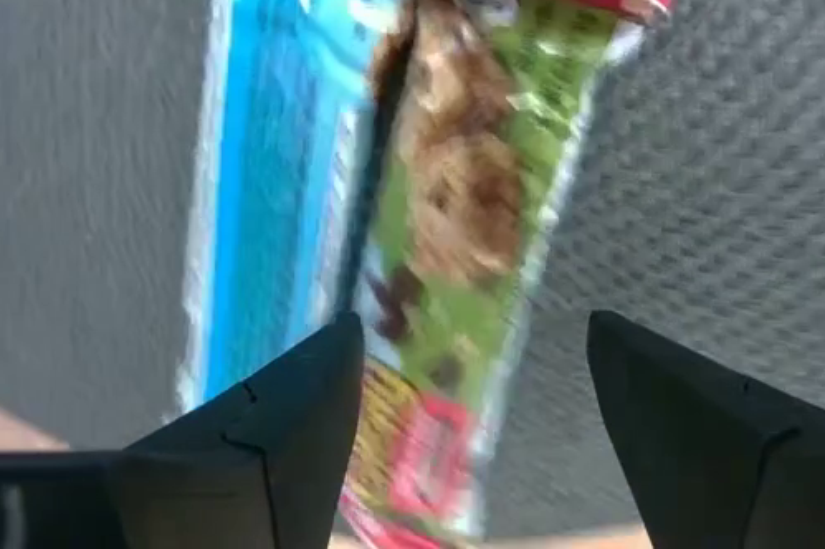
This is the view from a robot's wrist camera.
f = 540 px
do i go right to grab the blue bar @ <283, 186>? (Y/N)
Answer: N.
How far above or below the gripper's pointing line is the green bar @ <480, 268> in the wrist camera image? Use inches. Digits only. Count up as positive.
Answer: +0.7
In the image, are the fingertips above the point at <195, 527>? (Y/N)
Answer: Y.
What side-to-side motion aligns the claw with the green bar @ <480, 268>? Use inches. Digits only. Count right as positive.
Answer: -0.1
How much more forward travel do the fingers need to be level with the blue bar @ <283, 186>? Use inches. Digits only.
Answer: 0.3
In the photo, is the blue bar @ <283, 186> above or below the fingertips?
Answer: Above.
